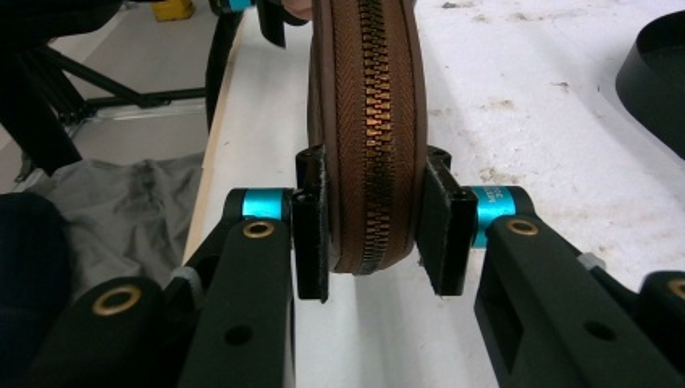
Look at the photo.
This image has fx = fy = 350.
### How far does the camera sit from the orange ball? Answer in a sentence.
No orange ball in view, so I can't say.

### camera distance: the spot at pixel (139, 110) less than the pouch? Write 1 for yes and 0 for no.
0

